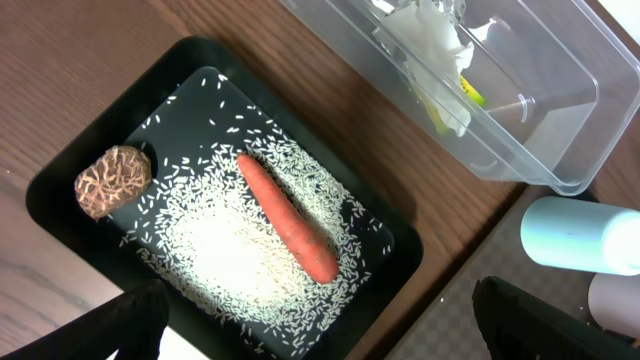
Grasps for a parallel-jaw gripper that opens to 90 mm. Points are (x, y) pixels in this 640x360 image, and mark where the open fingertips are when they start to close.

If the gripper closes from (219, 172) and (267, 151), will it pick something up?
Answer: No

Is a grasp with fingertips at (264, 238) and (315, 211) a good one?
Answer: Yes

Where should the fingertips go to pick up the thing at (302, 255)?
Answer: [[263, 235], [304, 201]]

